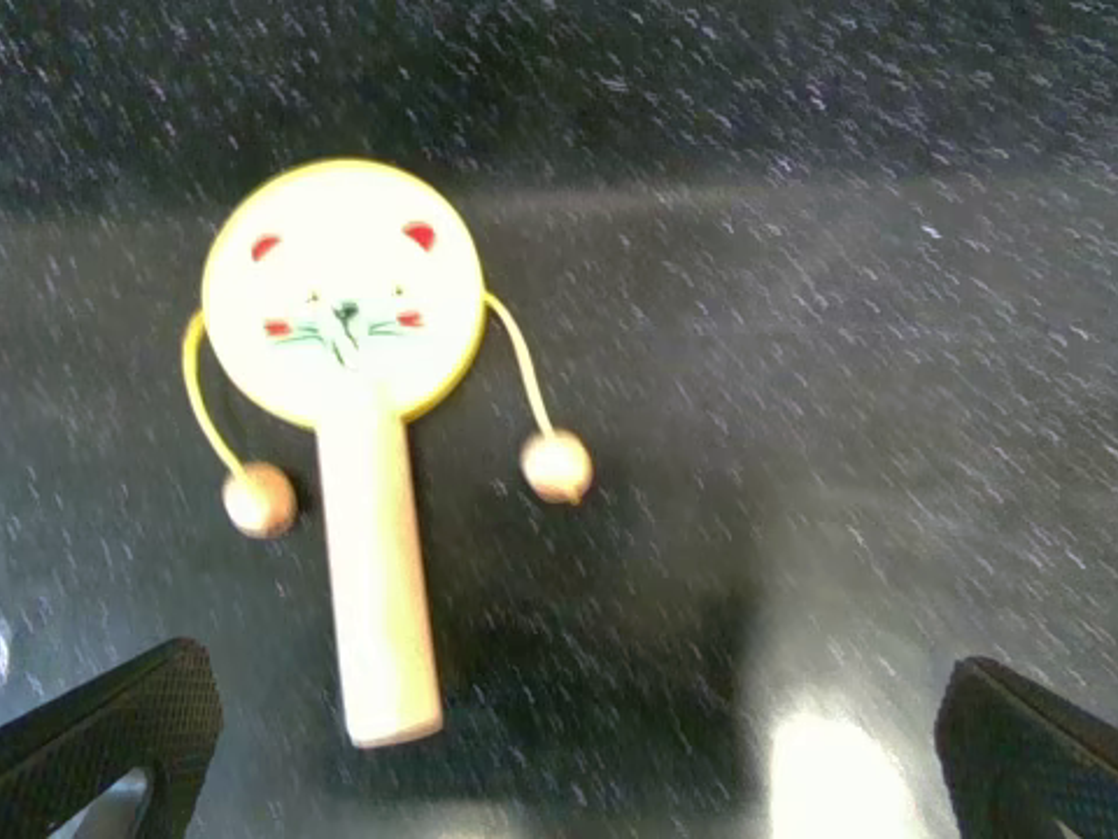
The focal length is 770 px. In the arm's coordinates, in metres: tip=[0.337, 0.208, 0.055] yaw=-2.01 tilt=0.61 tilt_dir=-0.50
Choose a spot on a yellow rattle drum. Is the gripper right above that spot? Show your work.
Yellow rattle drum: pixel (362, 443)
Spot straight below the gripper: (572, 617)
Offset right in the picture ≈ -0.036 m
Offset up in the picture ≈ 0.030 m
Picture right, in the arm's axes = (cos(yaw), sin(yaw)) = (cos(-2.01), sin(-2.01)) = (-0.425, -0.905)
Picture up, in the arm's axes = (-sin(yaw), cos(yaw)) = (0.905, -0.425)
Move = offset right × picture right + offset up × picture up = -0.036 × (-0.425, -0.905) + 0.030 × (0.905, -0.425) = (0.042, 0.020) m
New position = tip + move = (0.337, 0.208) + (0.042, 0.020) = (0.379, 0.228) m
Distance to move = √(0.042² + 0.020²) = 0.047 m
Lined up (within 0.02 m)? 0.047 ≥ 0.02, so no
